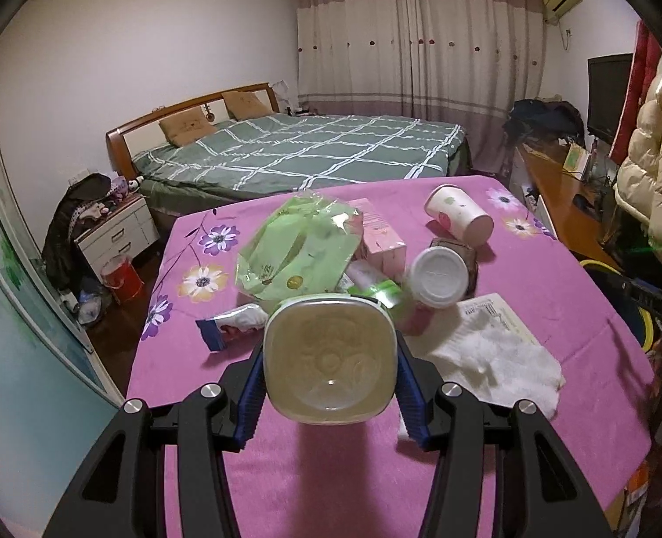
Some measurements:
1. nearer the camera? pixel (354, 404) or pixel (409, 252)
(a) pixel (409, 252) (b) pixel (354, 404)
(b) pixel (354, 404)
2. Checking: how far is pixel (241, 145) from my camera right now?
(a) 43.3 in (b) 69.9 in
(b) 69.9 in
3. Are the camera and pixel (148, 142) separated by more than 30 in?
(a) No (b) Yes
(b) Yes
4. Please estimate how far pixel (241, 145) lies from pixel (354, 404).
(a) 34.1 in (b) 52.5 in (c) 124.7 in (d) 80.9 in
(d) 80.9 in
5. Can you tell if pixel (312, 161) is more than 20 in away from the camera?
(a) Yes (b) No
(a) Yes
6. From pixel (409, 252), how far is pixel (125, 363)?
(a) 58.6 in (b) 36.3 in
(a) 58.6 in
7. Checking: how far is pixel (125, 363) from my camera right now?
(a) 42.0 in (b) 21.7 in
(a) 42.0 in
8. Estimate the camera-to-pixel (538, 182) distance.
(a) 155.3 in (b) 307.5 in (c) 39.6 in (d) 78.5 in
(c) 39.6 in
